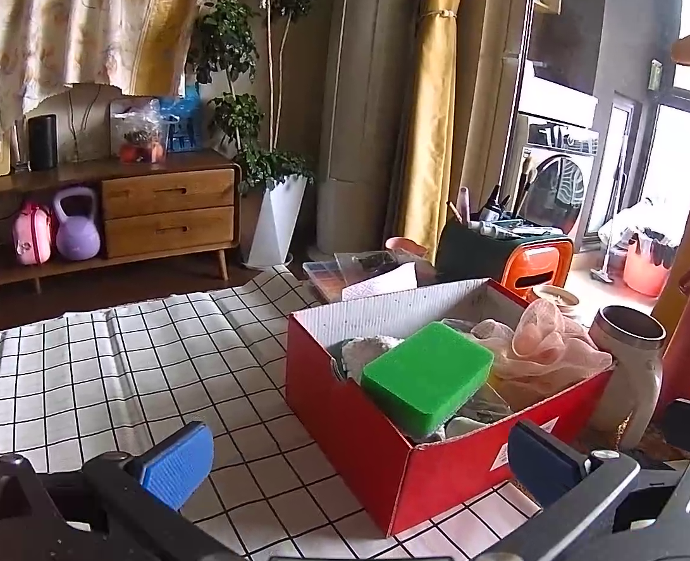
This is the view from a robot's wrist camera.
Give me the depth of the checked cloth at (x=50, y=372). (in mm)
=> Roughly 475 mm from the viewpoint.
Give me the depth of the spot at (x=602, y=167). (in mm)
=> Roughly 2303 mm from the viewpoint.
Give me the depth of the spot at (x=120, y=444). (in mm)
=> Roughly 396 mm from the viewpoint.
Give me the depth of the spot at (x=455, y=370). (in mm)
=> Roughly 359 mm from the viewpoint.
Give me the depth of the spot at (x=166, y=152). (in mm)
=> Roughly 1713 mm from the viewpoint.
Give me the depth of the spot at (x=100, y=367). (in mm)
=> Roughly 498 mm from the viewpoint.
